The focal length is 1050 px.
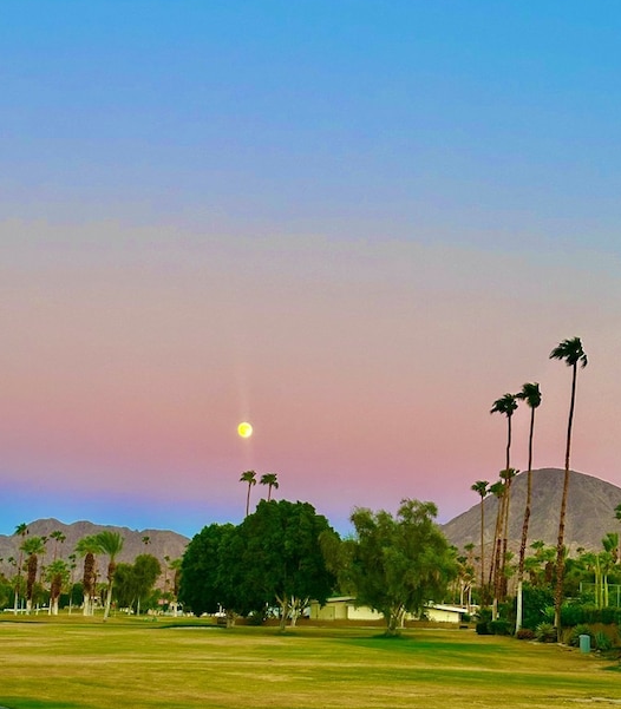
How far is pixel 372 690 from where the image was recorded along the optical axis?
124 feet

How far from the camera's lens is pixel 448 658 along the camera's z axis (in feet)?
205

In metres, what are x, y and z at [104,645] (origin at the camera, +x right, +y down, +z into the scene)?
(-13.76, 19.48, 70.07)

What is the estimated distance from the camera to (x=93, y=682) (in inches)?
1529

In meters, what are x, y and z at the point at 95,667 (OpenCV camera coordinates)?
(-9.83, 14.27, 47.83)

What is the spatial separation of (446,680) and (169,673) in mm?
11761

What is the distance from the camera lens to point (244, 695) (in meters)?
34.8

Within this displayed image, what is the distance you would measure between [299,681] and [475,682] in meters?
7.60

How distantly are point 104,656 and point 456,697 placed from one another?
89.3 ft

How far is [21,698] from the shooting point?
3212 cm

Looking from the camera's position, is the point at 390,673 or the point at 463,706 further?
the point at 390,673

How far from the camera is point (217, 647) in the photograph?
72257 mm

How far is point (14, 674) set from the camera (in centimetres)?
4274

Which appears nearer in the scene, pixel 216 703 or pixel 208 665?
pixel 216 703

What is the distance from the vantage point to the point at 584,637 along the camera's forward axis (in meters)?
70.3

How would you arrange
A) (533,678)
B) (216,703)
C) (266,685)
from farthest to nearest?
(533,678)
(266,685)
(216,703)

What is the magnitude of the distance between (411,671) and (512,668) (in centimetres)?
850

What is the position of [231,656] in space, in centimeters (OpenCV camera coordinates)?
(-448, 1723, 5993)

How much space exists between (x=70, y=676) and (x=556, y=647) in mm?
44564

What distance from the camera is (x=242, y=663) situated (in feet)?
174

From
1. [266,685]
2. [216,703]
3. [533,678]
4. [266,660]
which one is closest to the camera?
[216,703]

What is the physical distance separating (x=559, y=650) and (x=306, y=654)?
788 inches

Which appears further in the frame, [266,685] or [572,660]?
[572,660]
